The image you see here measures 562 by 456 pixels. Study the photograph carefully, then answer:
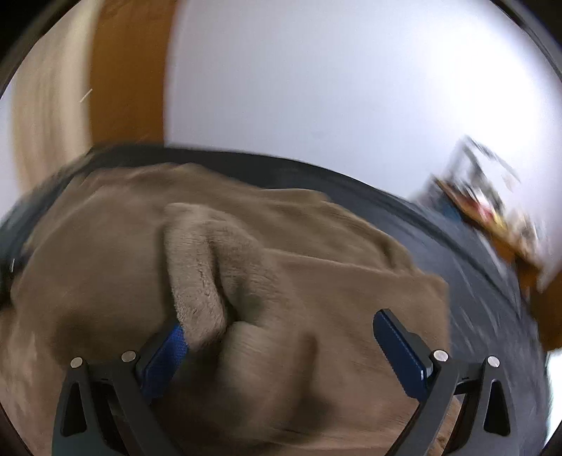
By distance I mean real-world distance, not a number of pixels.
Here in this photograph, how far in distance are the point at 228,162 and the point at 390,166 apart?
1.386 metres

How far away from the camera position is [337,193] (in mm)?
329

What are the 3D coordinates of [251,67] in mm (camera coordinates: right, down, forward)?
(-220, -1191, 1037)

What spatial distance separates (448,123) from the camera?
39.95 inches

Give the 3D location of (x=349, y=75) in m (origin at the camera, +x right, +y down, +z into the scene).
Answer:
(0.411, -1.095, 0.989)

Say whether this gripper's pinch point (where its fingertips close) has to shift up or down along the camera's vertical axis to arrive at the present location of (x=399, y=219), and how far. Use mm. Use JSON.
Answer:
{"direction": "up", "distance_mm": 85}

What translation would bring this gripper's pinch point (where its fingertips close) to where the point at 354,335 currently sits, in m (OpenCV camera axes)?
(0.046, 0.023, 0.004)

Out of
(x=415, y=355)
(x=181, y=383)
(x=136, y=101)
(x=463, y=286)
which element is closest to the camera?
(x=415, y=355)

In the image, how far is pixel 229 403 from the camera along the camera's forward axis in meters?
0.082

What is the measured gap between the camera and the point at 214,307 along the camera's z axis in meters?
0.103

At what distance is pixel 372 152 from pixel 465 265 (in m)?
1.291

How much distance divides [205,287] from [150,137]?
6.074 ft

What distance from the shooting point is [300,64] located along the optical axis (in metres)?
0.991

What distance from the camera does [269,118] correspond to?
4.192 feet

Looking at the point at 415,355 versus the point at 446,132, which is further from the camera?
the point at 446,132

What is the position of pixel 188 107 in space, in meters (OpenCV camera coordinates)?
(-0.727, -1.071, 1.257)

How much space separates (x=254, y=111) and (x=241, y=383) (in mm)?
1552

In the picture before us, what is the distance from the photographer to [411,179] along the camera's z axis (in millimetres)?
1370

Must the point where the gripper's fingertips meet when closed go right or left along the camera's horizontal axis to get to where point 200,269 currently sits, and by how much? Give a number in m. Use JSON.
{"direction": "left", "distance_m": 0.048}

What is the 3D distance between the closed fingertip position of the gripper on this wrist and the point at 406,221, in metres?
0.291

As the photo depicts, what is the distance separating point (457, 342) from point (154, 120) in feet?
6.627

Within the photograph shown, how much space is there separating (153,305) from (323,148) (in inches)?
58.56

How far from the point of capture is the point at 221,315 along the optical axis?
10.2 centimetres

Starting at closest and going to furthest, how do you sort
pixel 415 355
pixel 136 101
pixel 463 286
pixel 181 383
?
pixel 415 355
pixel 181 383
pixel 463 286
pixel 136 101

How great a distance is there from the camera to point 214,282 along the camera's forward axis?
11.3cm

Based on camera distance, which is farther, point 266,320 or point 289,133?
point 289,133

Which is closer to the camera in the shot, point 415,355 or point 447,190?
point 415,355
